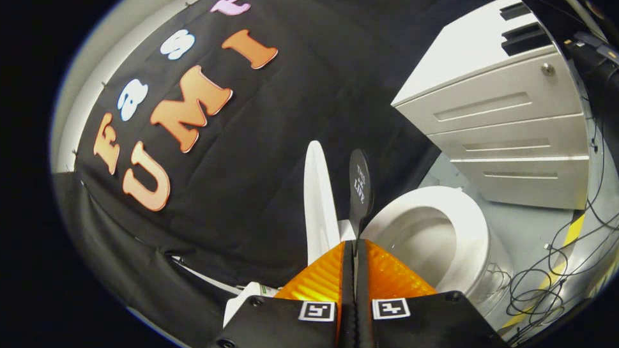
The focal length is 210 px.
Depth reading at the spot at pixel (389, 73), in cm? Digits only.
101.9
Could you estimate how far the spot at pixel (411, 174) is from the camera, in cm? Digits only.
117.1
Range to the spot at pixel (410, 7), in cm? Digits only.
79.6
